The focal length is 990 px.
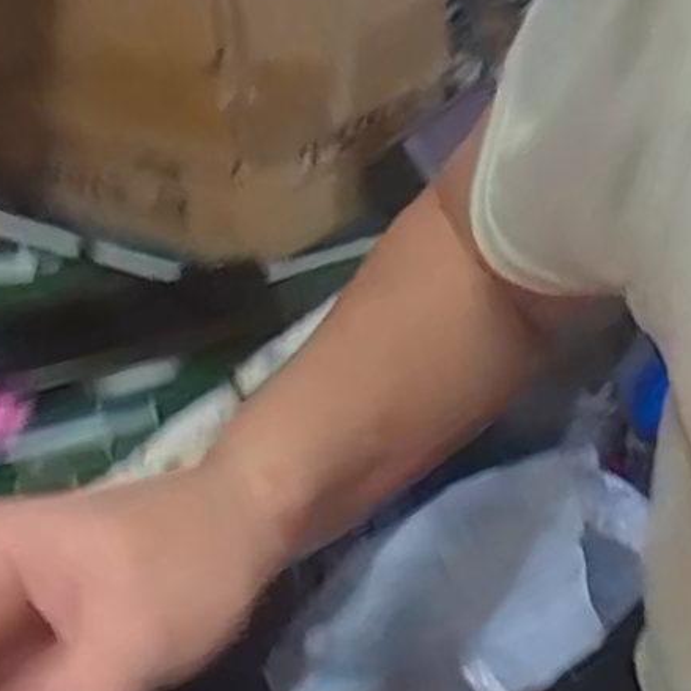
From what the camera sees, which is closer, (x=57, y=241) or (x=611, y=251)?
(x=611, y=251)

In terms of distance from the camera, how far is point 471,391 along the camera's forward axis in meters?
0.397

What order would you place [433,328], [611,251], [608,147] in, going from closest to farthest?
1. [608,147]
2. [611,251]
3. [433,328]

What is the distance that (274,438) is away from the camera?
1.042ft

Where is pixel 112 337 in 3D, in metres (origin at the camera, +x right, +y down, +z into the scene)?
(-0.131, -0.003, 0.570)

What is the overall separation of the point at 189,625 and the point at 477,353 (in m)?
0.185

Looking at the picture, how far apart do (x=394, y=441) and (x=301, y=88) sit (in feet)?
1.110

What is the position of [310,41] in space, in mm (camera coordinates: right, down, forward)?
(-20, -181, 627)

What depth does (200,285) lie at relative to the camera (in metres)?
0.608

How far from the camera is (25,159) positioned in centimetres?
69.9

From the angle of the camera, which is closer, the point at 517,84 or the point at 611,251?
the point at 611,251

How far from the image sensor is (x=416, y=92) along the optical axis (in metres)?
0.723

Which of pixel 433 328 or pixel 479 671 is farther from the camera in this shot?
pixel 479 671

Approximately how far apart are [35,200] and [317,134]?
21.5cm

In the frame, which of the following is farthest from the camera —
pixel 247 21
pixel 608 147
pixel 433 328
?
pixel 247 21

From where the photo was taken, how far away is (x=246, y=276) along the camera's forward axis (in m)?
0.626

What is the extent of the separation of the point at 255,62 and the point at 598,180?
34.9 centimetres

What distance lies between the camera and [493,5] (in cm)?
107.9

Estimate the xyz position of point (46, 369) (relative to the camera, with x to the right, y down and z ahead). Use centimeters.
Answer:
(-15.8, 1.4, 53.5)

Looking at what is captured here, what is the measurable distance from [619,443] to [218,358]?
68.2 cm

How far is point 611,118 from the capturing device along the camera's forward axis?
266 millimetres

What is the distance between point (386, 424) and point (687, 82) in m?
0.165

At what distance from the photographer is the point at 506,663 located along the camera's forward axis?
0.659m
